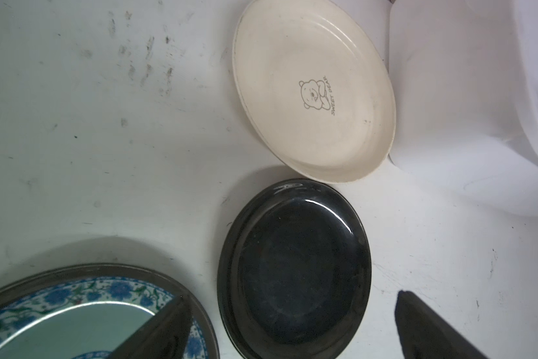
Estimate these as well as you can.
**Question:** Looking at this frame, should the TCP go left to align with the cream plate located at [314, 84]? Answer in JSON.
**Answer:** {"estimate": false}

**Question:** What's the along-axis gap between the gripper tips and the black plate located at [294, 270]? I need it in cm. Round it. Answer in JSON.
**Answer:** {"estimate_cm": 8}

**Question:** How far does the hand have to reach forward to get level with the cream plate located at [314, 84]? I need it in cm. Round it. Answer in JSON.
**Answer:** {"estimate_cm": 21}

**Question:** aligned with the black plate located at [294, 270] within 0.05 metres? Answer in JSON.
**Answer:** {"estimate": false}

